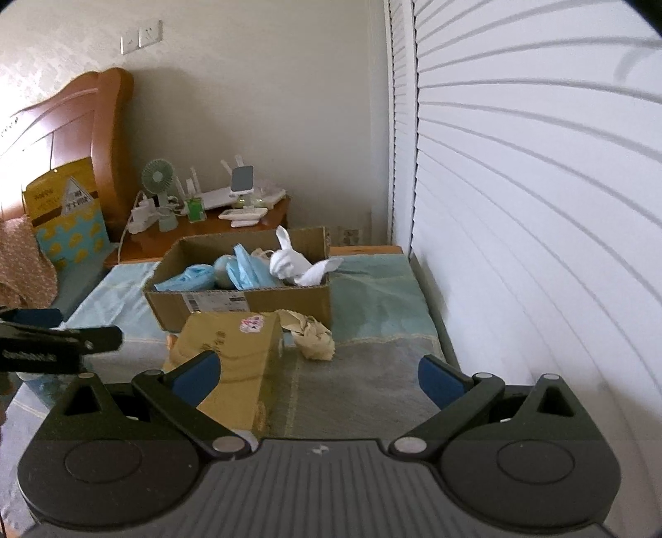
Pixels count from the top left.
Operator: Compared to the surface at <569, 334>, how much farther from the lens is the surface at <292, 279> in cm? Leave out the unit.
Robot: 23.1
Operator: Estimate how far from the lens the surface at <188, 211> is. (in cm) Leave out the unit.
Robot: 81.9
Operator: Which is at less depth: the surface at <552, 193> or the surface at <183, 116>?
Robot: surface at <552, 193>
